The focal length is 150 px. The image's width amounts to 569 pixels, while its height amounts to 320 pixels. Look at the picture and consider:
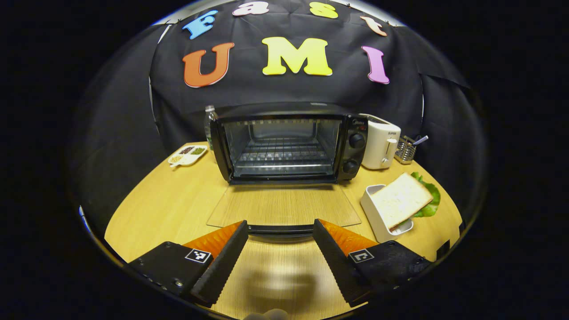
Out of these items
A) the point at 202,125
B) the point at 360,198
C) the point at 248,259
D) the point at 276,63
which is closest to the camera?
the point at 248,259

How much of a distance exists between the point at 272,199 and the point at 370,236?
0.746 feet

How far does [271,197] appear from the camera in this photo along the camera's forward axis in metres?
0.314

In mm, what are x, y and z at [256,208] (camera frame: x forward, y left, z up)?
(285, 56, -107)

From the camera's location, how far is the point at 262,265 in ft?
0.550

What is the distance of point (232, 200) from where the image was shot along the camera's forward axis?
306 millimetres

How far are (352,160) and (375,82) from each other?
2.067ft

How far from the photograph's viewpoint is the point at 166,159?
48.4 cm

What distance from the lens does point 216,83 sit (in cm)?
52.6

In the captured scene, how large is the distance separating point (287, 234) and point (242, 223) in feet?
0.333

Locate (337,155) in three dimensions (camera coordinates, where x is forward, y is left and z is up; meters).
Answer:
(0.292, -0.119, 0.021)

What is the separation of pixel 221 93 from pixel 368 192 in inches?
28.43

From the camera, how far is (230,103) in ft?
1.904

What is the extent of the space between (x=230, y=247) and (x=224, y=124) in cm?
24.6

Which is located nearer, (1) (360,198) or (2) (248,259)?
(2) (248,259)

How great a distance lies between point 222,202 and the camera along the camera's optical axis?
298 mm

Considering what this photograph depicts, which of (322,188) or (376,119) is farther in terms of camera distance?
(376,119)

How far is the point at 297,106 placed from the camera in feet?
1.056

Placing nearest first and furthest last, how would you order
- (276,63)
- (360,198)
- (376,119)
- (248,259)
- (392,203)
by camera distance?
1. (248,259)
2. (392,203)
3. (360,198)
4. (376,119)
5. (276,63)

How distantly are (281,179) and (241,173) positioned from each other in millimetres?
104

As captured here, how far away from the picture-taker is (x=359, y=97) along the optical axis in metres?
0.571

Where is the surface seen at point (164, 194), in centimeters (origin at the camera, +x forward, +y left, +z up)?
(30.3, 35.2, -10.2)

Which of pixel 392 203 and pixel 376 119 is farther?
pixel 376 119
